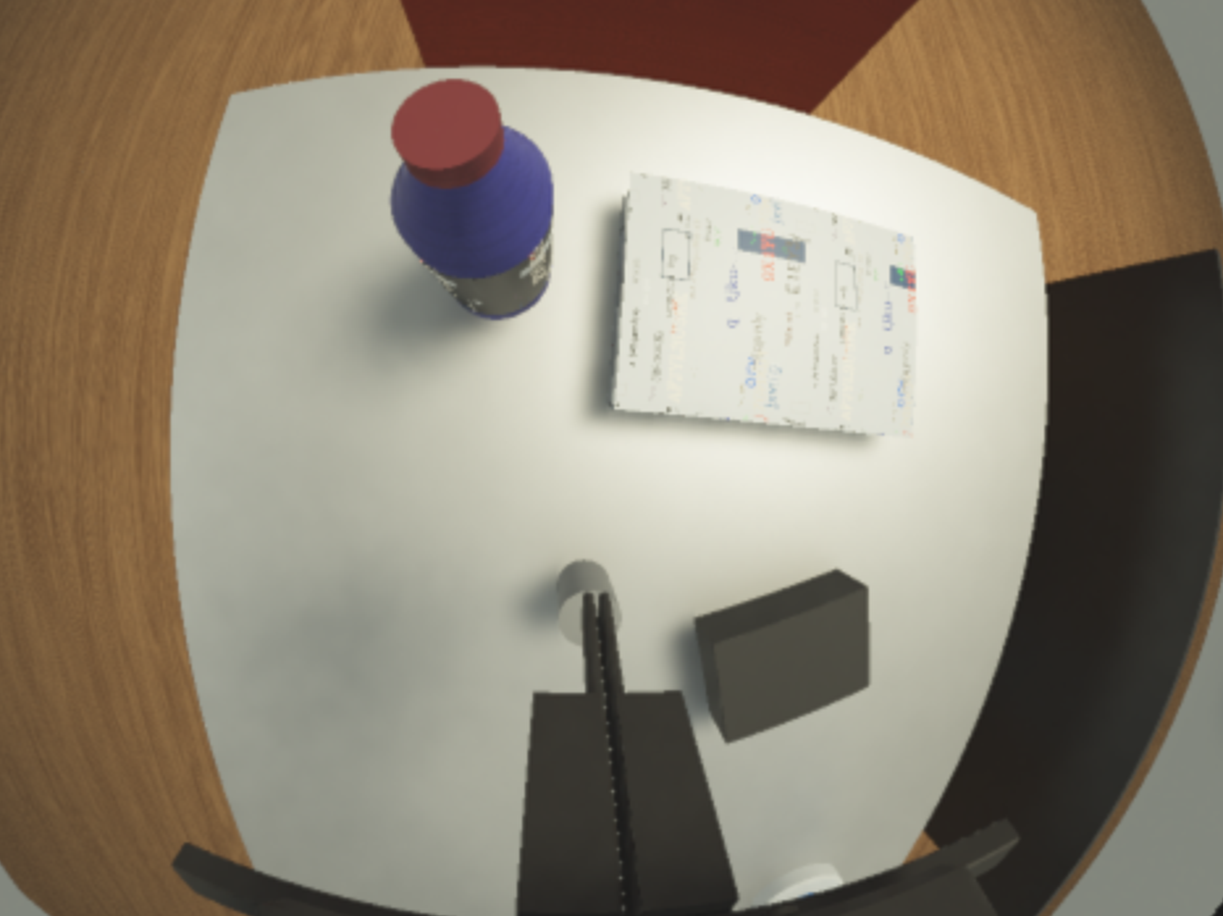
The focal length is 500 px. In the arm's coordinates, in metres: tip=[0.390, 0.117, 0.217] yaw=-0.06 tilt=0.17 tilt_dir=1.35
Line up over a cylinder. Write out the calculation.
Cylinder: pixel (576, 583)
Where the gripper would land: (572, 504)
Error right in the picture ~ 0.001 m
Error up in the picture ~ -0.033 m
Picture right, in the arm's axes = (cos(yaw), sin(yaw)) = (cos(-0.06), sin(-0.06)) = (0.998, -0.060)
Picture up, in the arm's axes = (-sin(yaw), cos(yaw)) = (0.060, 0.998)
Move = error right * picture right + error up * picture up = 0.001 * (0.998, -0.060) + (-0.033) * (0.060, 0.998) = (-0.001, -0.033) m
Target = tip + move = (0.390, 0.117) + (-0.001, -0.033) = (0.389, 0.084) m
Length of the move = sqrt((-0.001)**2 + (-0.033)**2) = 0.033 m
Lined up already (within 0.02 m)? 0.033 >= 0.02, so no
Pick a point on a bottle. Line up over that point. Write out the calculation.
Bottle: pixel (473, 211)
Where the gripper would land: (572, 504)
Error right in the picture ~ -0.038 m
Error up in the picture ~ 0.113 m
Picture right, in the arm's axes = (cos(yaw), sin(yaw)) = (cos(-0.06), sin(-0.06)) = (0.998, -0.060)
Picture up, in the arm's axes = (-sin(yaw), cos(yaw)) = (0.060, 0.998)
Move = error right * picture right + error up * picture up = -0.038 * (0.998, -0.060) + 0.113 * (0.060, 0.998) = (-0.031, 0.115) m
Target = tip + move = (0.390, 0.117) + (-0.031, 0.115) = (0.359, 0.232) m
Length of the move = sqrt((-0.031)**2 + 0.115**2) = 0.119 m
Lined up already (within 0.02 m)? 0.119 >= 0.02, so no
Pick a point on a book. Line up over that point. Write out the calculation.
Book: pixel (762, 311)
Where the gripper would land: (572, 504)
Error right in the picture ~ 0.095 m
Error up in the picture ~ 0.107 m
Picture right, in the arm's axes = (cos(yaw), sin(yaw)) = (cos(-0.06), sin(-0.06)) = (0.998, -0.060)
Picture up, in the arm's axes = (-sin(yaw), cos(yaw)) = (0.060, 0.998)
Move = error right * picture right + error up * picture up = 0.095 * (0.998, -0.060) + 0.107 * (0.060, 0.998) = (0.101, 0.101) m
Target = tip + move = (0.390, 0.117) + (0.101, 0.101) = (0.491, 0.218) m
Length of the move = sqrt(0.101**2 + 0.101**2) = 0.143 m
Lined up already (within 0.02 m)? 0.143 >= 0.02, so no
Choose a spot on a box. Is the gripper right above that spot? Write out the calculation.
Box: pixel (786, 654)
Where the gripper would land: (572, 504)
Error right in the picture ~ 0.121 m
Error up in the picture ~ -0.081 m
Picture right, in the arm's axes = (cos(yaw), sin(yaw)) = (cos(-0.06), sin(-0.06)) = (0.998, -0.060)
Picture up, in the arm's axes = (-sin(yaw), cos(yaw)) = (0.060, 0.998)
Move = error right * picture right + error up * picture up = 0.121 * (0.998, -0.060) + (-0.081) * (0.060, 0.998) = (0.116, -0.088) m
Target = tip + move = (0.390, 0.117) + (0.116, -0.088) = (0.506, 0.029) m
Length of the move = sqrt(0.116**2 + (-0.088)**2) = 0.146 m
Lined up (within 0.02 m)? 0.146 >= 0.02, so no
